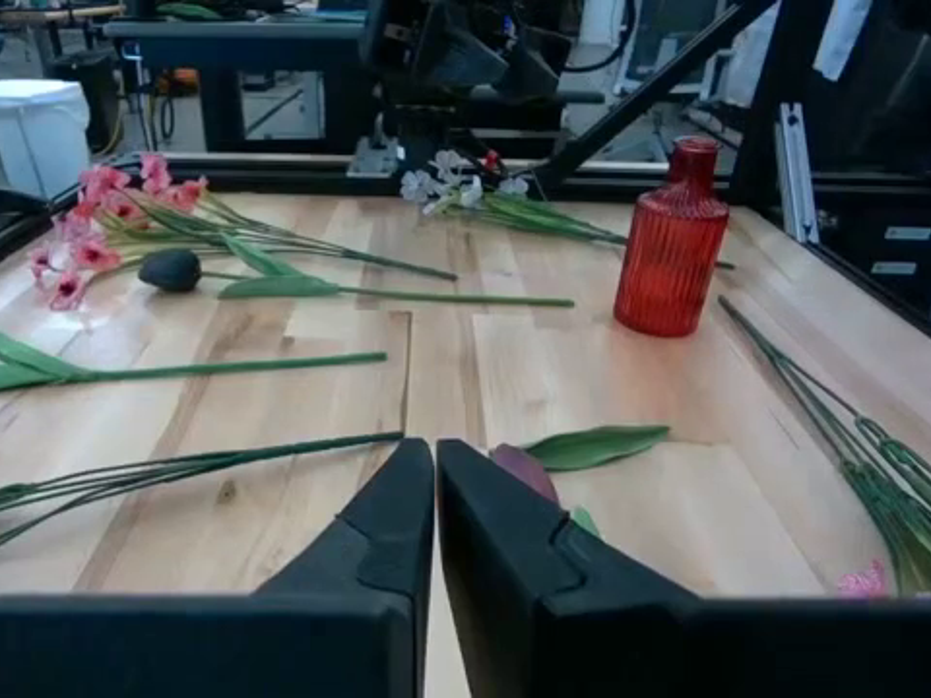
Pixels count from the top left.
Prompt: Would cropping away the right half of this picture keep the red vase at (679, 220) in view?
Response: no

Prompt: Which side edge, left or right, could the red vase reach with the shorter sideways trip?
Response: right

